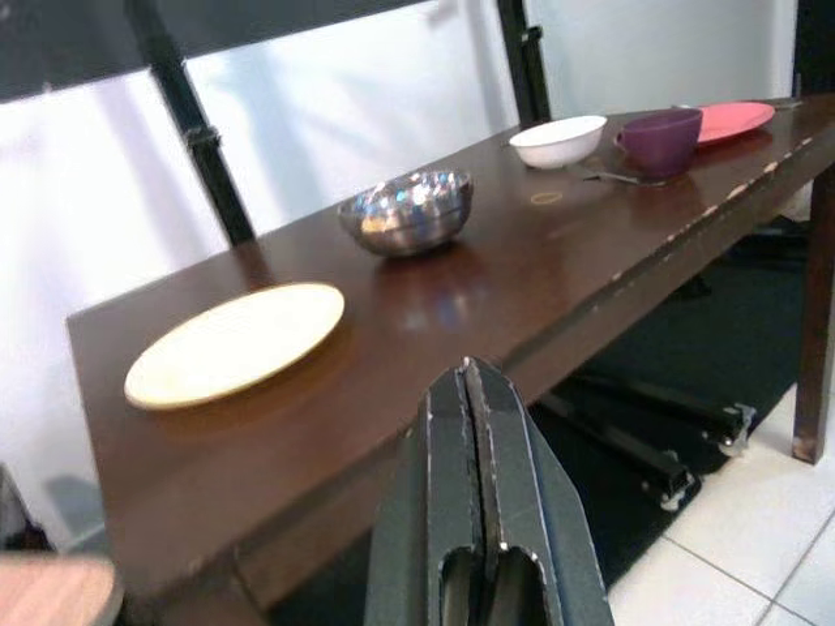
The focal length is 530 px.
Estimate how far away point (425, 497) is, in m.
0.07
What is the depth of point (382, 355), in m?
0.43
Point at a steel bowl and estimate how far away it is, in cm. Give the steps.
Pixel: (405, 210)
Edge pixels: (352, 238), (472, 190)
Size in pixels = sqrt((472 - 352)^2 + (238 - 190)^2) = 129 px
Physical size ≈ 14.7 cm
Depth = focal length * physical size / size in pixels = 530 * 14.7 / 129 = 60.4 cm
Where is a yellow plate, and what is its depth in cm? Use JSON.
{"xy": [234, 343], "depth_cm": 53.0}
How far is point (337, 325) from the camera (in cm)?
50.2
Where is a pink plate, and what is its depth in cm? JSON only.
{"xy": [735, 121], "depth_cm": 72.4}
